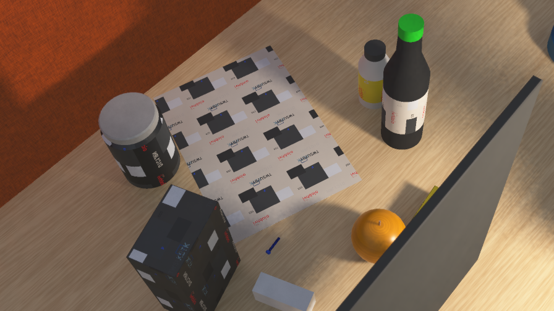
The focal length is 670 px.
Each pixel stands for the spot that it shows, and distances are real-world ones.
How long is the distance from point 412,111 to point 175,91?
0.39 meters

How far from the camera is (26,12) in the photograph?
42.67 inches

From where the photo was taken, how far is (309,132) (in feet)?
3.27

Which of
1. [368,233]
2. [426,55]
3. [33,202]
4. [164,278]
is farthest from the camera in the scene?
[426,55]

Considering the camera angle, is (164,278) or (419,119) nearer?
(164,278)

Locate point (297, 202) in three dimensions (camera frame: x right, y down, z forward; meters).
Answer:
(0.028, 0.066, 0.935)

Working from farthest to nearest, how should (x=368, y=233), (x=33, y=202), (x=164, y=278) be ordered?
(x=33, y=202) → (x=368, y=233) → (x=164, y=278)

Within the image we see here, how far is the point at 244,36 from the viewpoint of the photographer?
111.4cm

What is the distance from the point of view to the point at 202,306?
0.82 metres

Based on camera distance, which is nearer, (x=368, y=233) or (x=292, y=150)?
(x=368, y=233)

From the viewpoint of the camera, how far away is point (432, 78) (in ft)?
3.37

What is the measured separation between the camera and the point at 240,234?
0.92 meters

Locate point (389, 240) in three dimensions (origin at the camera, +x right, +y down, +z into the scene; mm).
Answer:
(139, 105, 824)

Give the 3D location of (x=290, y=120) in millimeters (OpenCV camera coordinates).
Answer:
(20, -53, 1011)

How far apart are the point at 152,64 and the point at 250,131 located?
1.494ft

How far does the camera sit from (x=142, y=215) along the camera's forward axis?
3.118 feet

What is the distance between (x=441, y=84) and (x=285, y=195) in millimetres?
300

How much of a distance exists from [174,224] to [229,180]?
229 millimetres

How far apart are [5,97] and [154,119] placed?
415 millimetres

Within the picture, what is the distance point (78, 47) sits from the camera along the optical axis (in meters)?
1.21

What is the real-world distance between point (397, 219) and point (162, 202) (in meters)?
0.30

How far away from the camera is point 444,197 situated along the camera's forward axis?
1.447ft
